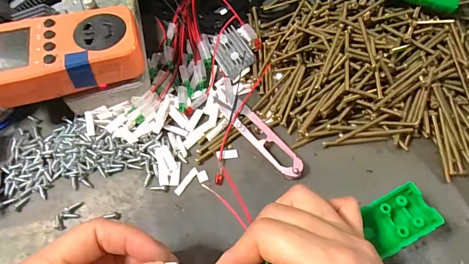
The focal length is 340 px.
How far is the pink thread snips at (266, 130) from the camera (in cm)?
29.2
